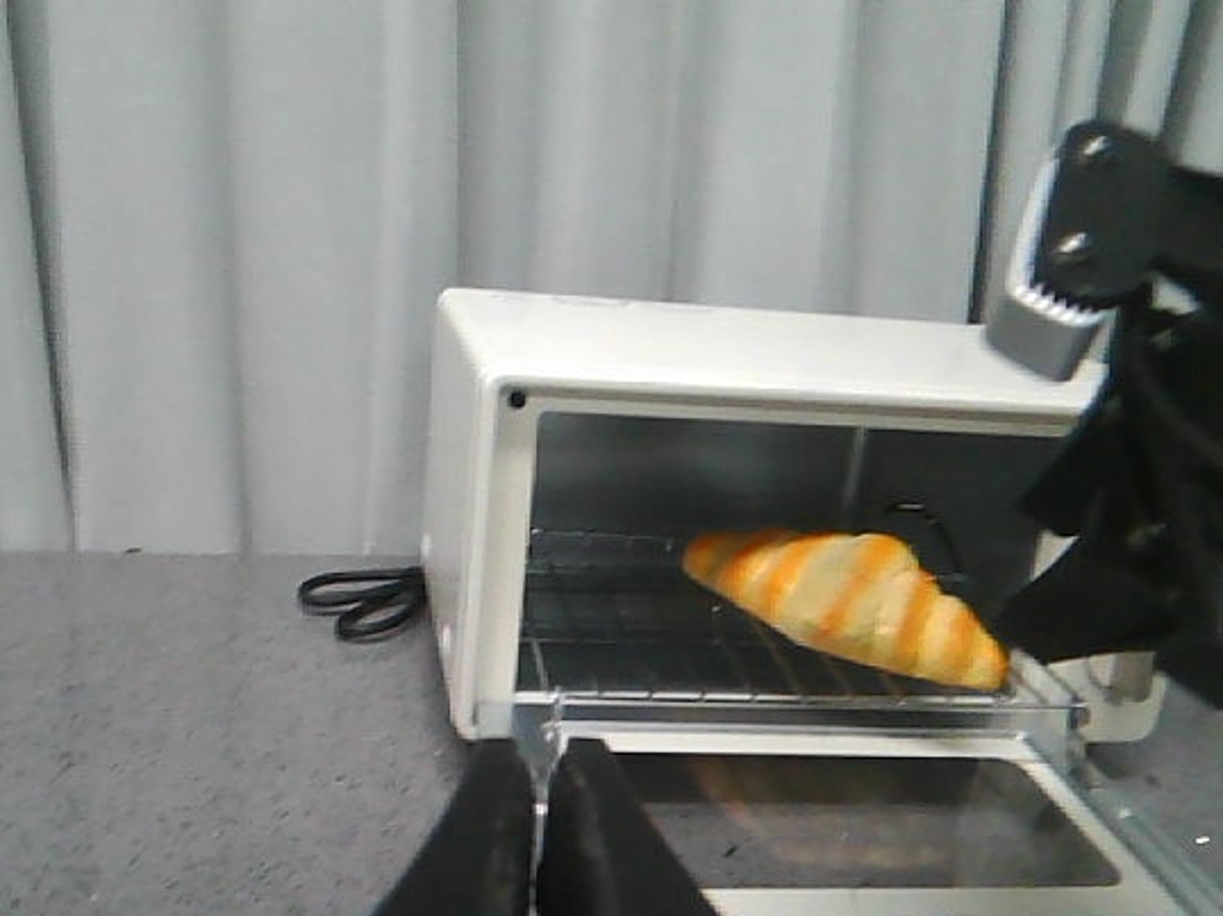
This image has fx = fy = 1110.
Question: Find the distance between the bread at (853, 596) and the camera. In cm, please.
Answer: Seen from the camera, the bread at (853, 596) lies at a depth of 51.3 centimeters.

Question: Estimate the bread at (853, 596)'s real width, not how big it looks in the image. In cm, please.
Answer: The width of the bread at (853, 596) is 6.0 centimeters.

